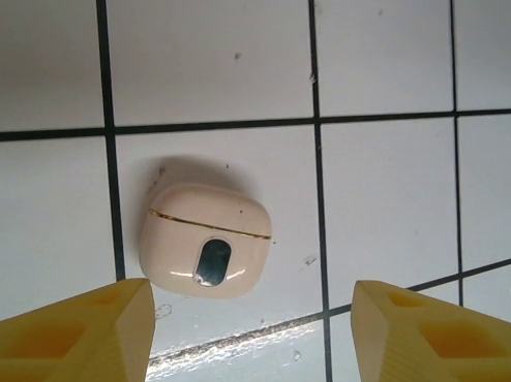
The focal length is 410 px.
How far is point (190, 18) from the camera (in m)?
0.178
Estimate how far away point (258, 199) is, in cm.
19.4
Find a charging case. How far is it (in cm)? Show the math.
Position in the image: (205, 239)
Edges: (144, 227), (266, 257)
Span in pixels = √((266 − 144)² + (257 − 227)²) = 126 px
Actual span ≈ 5.2 cm
Distance from the camera = focal length × actual span ÷ span in pixels = 410 × 5.2 ÷ 126 = 16.9 cm
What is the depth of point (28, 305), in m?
0.155
